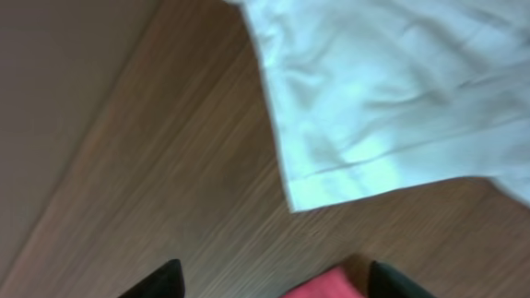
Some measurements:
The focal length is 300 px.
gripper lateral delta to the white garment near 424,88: Right: 83 millimeters.
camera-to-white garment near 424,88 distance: 175 millimeters.
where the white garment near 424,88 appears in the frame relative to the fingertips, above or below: Above.
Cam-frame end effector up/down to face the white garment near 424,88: Up.
